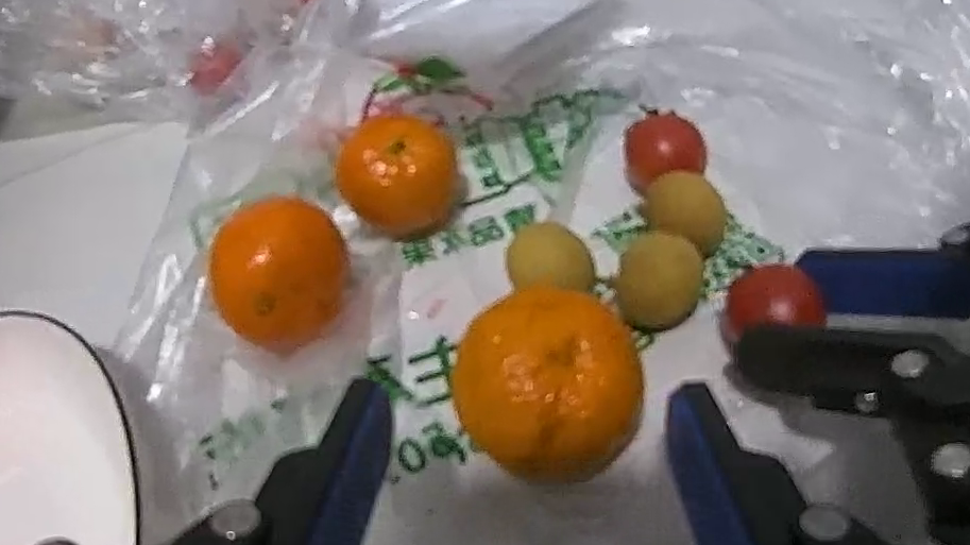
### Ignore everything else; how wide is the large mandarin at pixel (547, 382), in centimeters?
4.3 cm

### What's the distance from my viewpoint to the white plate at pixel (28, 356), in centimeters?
17.0 cm

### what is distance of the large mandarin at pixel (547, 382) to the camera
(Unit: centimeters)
13.5 cm

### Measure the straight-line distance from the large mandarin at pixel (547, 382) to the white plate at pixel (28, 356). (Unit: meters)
0.175 m

